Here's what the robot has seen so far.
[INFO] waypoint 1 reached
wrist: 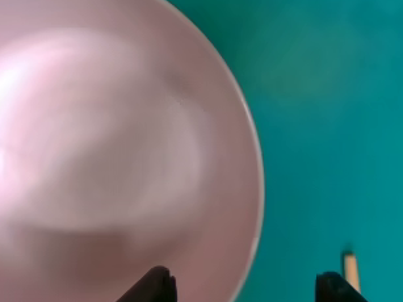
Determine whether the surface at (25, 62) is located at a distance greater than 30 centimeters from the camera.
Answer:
no
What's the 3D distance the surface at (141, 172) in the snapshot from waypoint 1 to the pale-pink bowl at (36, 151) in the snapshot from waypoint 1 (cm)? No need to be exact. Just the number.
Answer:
4
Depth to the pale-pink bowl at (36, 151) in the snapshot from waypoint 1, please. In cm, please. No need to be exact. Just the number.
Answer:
15
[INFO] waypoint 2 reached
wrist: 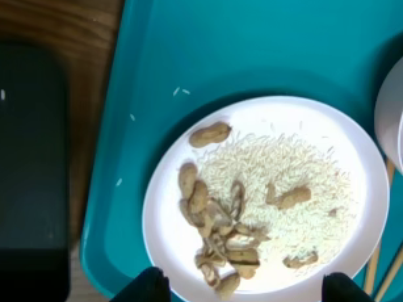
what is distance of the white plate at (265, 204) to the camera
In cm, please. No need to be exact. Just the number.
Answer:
31
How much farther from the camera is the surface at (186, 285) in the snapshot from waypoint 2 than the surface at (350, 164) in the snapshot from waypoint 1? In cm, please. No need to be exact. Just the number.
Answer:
18
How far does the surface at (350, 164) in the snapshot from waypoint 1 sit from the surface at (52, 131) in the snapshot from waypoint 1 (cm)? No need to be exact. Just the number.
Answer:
11
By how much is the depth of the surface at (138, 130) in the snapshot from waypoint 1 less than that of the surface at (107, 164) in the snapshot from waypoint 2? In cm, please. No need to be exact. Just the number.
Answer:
14
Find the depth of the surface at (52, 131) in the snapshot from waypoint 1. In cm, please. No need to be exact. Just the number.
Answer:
15
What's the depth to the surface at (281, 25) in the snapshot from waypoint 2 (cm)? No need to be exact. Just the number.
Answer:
28
